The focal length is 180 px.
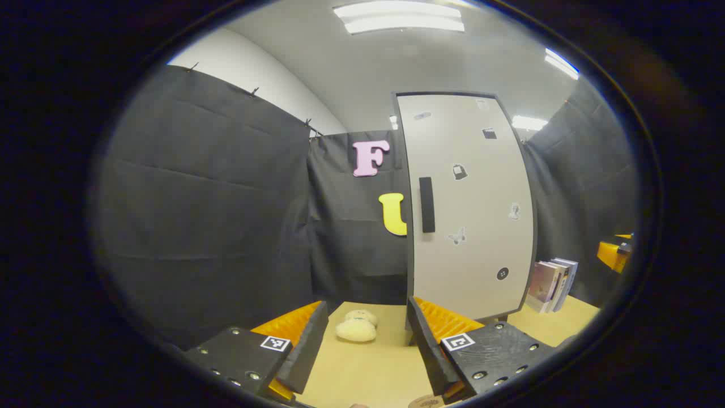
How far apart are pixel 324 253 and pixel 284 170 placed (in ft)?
2.21

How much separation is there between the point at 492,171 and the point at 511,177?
0.228 ft

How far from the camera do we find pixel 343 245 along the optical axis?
112.0 cm

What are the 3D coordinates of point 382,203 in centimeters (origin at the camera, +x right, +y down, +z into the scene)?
(13.0, -1.8, 120.7)

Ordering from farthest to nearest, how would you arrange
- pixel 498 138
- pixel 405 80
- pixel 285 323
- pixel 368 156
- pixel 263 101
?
pixel 405 80 → pixel 368 156 → pixel 263 101 → pixel 498 138 → pixel 285 323

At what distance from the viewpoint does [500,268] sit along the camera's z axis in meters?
0.36

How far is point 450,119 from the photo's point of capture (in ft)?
1.48

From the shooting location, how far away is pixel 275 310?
757 millimetres

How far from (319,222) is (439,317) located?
3.763 ft

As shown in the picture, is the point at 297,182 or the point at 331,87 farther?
the point at 331,87

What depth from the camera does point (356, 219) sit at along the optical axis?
1176 mm

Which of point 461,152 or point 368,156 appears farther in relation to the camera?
point 368,156

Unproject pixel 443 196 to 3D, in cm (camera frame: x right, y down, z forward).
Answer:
(20.4, -2.8, 42.5)

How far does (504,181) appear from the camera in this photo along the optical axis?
38.6 centimetres

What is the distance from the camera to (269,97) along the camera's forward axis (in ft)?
4.14

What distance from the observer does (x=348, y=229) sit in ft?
3.78

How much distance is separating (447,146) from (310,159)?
112.4 centimetres

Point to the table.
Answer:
(362,374)
